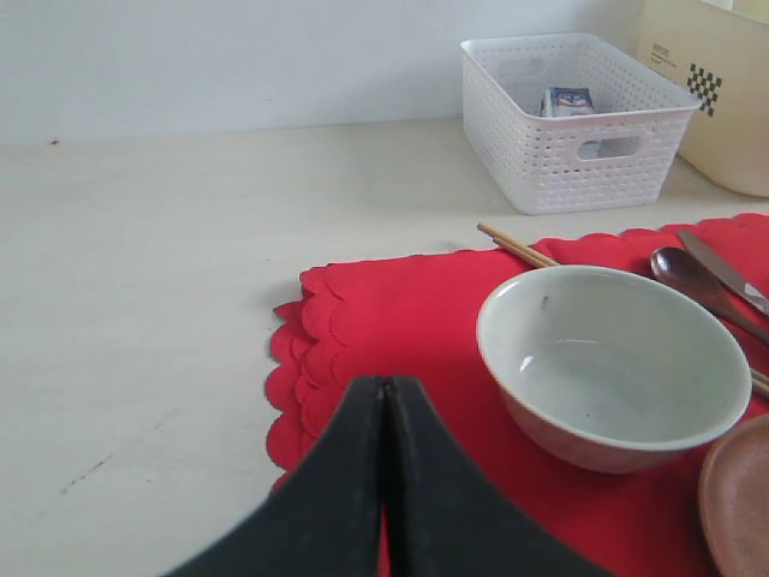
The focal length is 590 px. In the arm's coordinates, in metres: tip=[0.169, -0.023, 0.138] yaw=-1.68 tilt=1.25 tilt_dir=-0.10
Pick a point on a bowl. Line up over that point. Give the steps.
Bowl: pixel (613, 362)
Where the gripper would land: below the image
Gap right in the image ≈ 0.131 m
Gap up in the image ≈ 0.163 m
Image right, in the arm's axes = (cos(yaw), sin(yaw)) = (cos(-1.68), sin(-1.68)) = (-0.109, -0.994)
Image up, in the arm's axes = (-sin(yaw), cos(yaw)) = (0.994, -0.109)
Move = gap right · image right + gap up · image up = 0.131 · (-0.109, -0.994) + 0.163 · (0.994, -0.109) = (0.148, -0.148) m
Goal = tip + move = (0.169, -0.023) + (0.148, -0.148) = (0.317, -0.171) m
Length of the move = √(0.148² + (-0.148)²) = 0.209 m
Lined up to begin with (within 0.02 m)? 0.209 ≥ 0.02, so no
